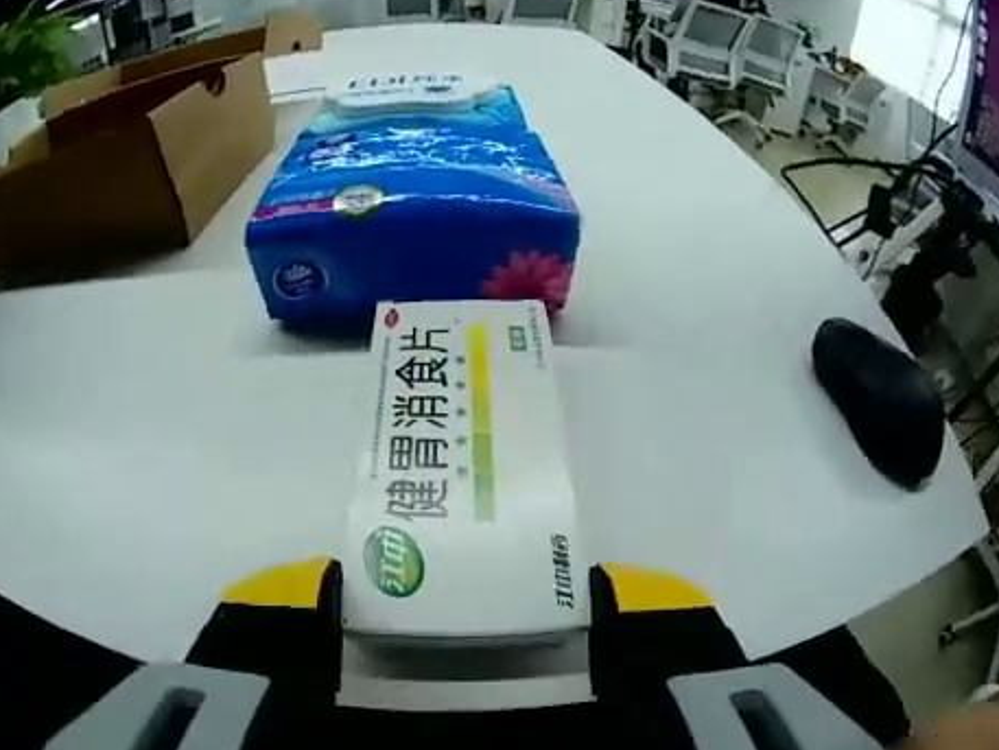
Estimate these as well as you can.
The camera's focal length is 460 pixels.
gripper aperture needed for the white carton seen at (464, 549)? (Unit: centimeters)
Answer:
Approx. 5.3 cm
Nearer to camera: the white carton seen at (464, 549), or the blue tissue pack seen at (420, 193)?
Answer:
The white carton
